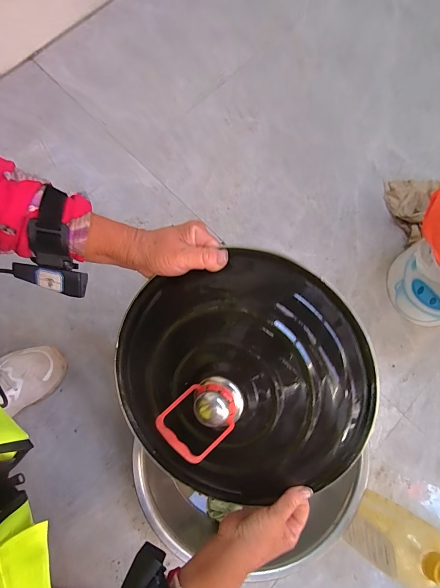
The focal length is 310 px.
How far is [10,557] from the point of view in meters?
0.175

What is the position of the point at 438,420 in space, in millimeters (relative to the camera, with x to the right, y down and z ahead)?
(478, 283, 616)

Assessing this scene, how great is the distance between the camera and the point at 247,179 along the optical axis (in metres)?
0.757

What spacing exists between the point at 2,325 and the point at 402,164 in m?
0.952

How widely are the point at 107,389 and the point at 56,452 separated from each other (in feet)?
0.465

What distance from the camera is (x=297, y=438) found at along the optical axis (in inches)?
11.95

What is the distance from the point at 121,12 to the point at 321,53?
0.461 metres

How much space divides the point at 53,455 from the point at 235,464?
1.250 feet

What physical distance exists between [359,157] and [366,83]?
212mm

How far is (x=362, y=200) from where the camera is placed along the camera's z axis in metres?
0.772

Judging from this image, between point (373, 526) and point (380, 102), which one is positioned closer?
point (373, 526)

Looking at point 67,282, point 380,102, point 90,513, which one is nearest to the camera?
point 67,282

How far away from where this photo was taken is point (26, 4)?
2.291 feet

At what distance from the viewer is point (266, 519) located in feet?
0.930

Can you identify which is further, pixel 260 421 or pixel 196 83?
pixel 196 83

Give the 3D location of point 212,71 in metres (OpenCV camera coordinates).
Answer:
(-0.015, -0.458, 0.808)

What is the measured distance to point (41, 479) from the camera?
1.634ft

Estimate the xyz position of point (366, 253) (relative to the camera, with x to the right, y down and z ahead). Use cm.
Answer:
(33.3, -7.4, 73.1)

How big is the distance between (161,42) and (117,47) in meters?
0.093

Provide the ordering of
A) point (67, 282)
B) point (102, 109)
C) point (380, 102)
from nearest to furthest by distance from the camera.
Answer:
point (67, 282), point (102, 109), point (380, 102)

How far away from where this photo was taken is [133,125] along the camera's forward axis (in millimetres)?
757

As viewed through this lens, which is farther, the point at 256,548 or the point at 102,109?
the point at 102,109

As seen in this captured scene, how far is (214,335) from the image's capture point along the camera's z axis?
0.330 meters
